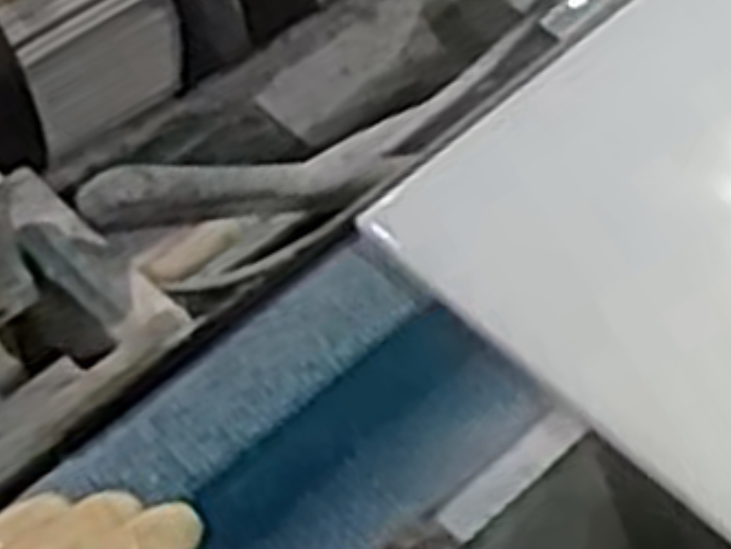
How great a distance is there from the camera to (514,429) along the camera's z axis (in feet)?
2.331

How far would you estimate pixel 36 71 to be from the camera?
98.7 centimetres

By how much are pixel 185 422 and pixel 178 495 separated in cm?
3.3

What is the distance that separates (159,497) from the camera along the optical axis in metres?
0.689

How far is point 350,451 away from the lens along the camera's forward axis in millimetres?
707

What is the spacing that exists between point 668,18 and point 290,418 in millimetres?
270

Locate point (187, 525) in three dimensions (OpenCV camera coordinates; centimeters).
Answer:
(-6.9, 9.8, 67.8)

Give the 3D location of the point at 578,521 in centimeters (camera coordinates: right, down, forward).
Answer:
(9.7, 11.3, 79.5)

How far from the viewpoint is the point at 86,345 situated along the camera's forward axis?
78.3 cm

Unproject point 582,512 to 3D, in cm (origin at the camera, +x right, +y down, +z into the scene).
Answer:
(9.9, 10.8, 79.0)

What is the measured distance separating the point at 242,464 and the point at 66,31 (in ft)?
1.228

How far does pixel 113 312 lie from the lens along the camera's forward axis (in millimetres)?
784

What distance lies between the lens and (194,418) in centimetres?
71.5

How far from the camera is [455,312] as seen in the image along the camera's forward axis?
0.735 meters

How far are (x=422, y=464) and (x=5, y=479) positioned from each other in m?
0.176

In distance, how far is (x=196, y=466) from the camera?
70.6 centimetres
